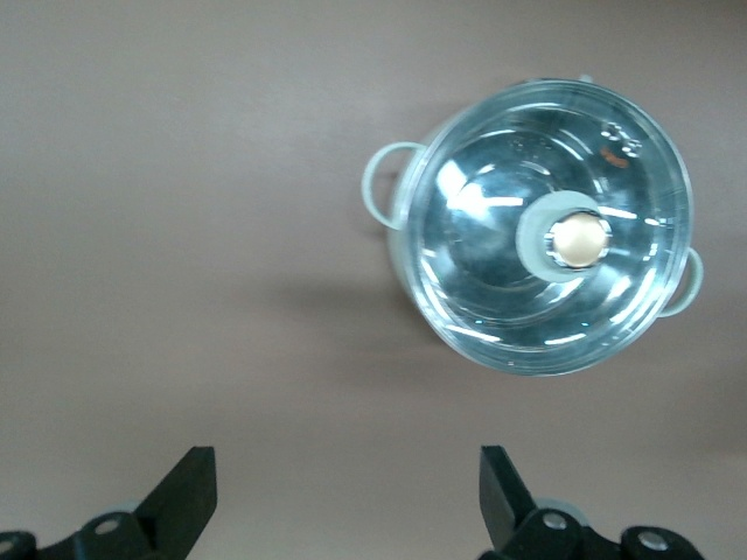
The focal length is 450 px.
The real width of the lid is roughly 24 centimeters.
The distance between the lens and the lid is 32 centimeters.
